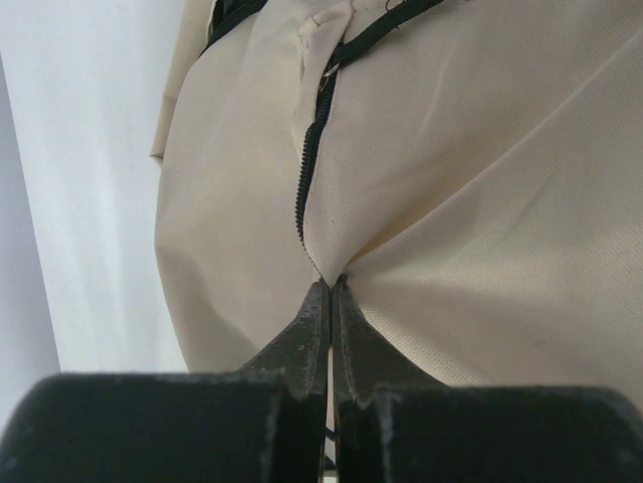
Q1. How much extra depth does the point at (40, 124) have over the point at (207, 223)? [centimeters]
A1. My estimate is 30.7cm.

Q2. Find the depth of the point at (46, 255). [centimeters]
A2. It's 66.0cm away.

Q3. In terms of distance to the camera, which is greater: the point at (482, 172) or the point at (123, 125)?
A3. I'd go with the point at (123, 125).

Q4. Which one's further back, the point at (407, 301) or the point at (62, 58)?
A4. That's the point at (62, 58).

